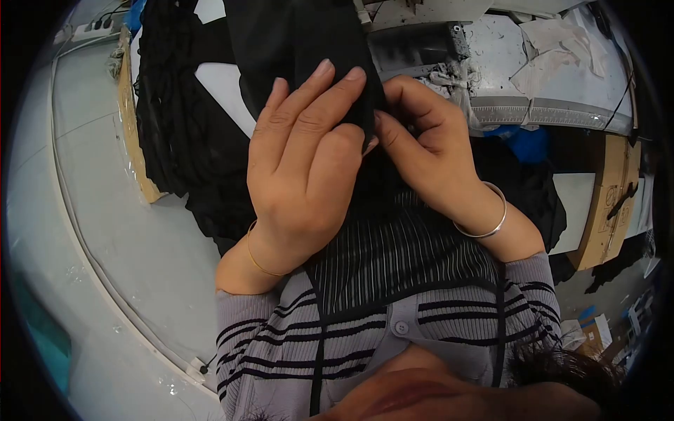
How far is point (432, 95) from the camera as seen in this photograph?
12.3 centimetres

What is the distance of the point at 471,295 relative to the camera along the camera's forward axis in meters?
0.17

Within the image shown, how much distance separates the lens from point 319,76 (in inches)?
4.54

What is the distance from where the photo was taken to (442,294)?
0.574 ft

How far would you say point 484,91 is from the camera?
17.0 centimetres

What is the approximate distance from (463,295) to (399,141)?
0.15 m

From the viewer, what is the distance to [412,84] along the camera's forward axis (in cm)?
12.3

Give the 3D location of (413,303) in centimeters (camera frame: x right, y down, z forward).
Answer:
(6.6, 8.5, 17.2)

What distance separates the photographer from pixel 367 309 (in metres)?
0.18

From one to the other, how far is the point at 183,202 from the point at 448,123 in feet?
2.65

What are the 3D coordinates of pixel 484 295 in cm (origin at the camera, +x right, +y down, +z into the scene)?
(14.3, 8.4, 16.5)

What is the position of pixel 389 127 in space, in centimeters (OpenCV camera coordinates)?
(3.7, -5.9, 14.7)

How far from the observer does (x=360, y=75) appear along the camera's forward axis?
0.12 m

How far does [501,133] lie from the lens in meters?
0.65
